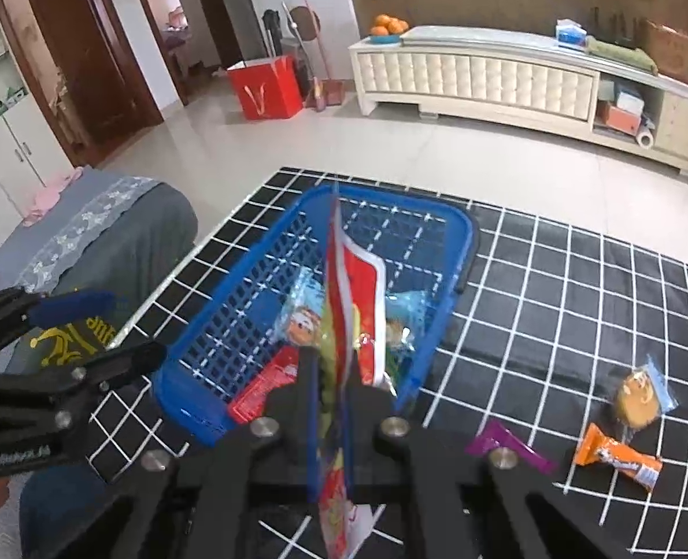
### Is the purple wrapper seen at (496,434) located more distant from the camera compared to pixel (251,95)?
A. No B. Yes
A. No

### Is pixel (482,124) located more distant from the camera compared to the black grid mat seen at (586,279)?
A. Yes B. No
A. Yes

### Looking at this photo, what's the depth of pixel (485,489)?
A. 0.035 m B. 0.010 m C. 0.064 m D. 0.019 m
C. 0.064 m

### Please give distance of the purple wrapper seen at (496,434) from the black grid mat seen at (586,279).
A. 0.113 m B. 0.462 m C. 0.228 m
C. 0.228 m

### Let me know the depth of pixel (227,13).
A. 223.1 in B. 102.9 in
B. 102.9 in

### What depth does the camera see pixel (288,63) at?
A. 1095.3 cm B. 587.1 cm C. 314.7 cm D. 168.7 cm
D. 168.7 cm

